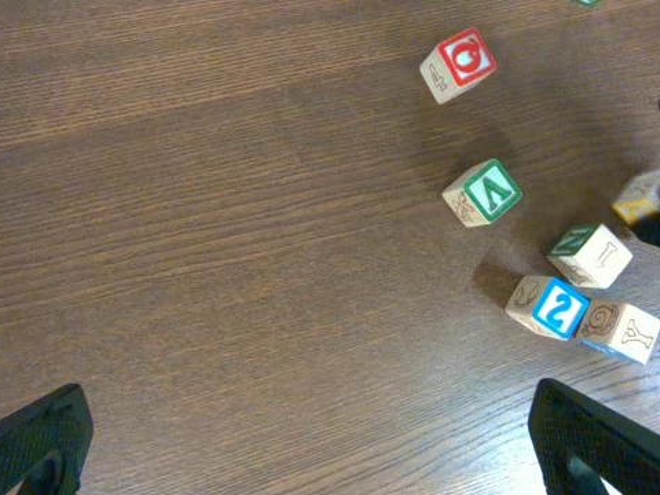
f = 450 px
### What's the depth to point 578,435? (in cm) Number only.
8.1

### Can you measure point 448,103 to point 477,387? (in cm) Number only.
19.3

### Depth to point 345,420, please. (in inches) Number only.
11.3

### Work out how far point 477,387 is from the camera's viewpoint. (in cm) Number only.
30.1

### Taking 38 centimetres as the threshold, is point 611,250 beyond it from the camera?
Nope

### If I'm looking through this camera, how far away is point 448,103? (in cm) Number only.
30.8

